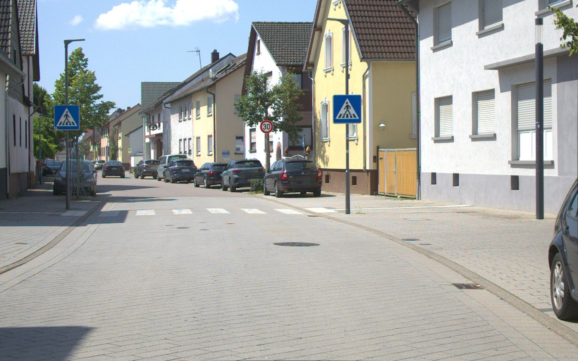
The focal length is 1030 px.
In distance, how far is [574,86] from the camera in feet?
77.8

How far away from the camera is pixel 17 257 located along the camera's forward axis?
1580 cm

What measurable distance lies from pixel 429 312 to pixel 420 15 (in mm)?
25455

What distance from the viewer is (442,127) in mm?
33309

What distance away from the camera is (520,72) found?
26869 millimetres

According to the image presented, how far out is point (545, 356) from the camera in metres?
7.96

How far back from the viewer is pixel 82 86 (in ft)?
126

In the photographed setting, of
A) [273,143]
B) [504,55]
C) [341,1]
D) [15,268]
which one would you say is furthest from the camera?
[273,143]

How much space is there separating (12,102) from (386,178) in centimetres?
1414

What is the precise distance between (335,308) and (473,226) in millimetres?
11196

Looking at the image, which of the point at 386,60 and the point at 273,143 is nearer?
the point at 386,60

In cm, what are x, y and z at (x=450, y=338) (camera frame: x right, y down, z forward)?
(136, 134, 857)

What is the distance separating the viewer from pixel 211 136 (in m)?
76.1

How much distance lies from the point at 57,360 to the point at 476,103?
23807mm

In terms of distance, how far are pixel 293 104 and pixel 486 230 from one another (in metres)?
27.8

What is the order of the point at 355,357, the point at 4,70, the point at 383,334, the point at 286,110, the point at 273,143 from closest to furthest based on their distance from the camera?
the point at 355,357
the point at 383,334
the point at 4,70
the point at 286,110
the point at 273,143

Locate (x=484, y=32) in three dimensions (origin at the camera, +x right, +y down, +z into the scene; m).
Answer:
(5.60, -4.07, 29.26)

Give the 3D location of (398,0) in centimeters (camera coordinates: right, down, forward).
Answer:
(443, -697, 4105)

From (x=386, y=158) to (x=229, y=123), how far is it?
32.5 meters

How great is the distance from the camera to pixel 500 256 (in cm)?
1506

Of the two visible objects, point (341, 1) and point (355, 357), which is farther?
point (341, 1)

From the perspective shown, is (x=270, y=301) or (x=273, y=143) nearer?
(x=270, y=301)

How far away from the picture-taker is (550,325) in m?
9.39
